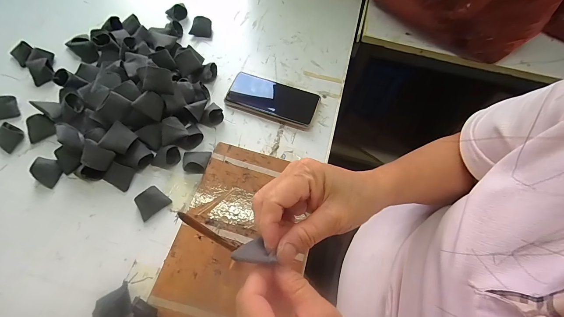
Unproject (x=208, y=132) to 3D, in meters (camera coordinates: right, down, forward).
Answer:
(-0.126, -0.044, 0.456)

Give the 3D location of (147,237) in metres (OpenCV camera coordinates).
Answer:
(-0.191, 0.113, 0.378)

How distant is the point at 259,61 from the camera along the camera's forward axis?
0.53 m

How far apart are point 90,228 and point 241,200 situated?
0.712ft

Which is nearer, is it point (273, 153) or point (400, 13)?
point (273, 153)

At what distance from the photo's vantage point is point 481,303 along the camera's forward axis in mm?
213

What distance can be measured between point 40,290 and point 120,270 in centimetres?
9.8

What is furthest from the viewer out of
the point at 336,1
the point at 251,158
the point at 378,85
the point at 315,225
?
the point at 378,85

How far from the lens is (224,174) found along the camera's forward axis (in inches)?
16.22

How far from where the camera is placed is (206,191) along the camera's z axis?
15.76 inches

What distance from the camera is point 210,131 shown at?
18.02 inches

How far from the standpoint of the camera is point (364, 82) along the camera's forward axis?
910mm

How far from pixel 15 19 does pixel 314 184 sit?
717 millimetres

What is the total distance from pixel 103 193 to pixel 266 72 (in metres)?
0.35

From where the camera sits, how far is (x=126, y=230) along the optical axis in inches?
15.03

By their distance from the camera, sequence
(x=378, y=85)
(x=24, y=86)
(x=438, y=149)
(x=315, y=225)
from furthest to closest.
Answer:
(x=378, y=85), (x=24, y=86), (x=438, y=149), (x=315, y=225)

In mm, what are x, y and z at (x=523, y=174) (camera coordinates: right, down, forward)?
(196, 13, 216)

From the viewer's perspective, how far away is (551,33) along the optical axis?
573 millimetres

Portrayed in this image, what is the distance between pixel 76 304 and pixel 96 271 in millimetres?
40

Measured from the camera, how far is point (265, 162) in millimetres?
424

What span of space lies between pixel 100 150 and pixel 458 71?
27.78 inches
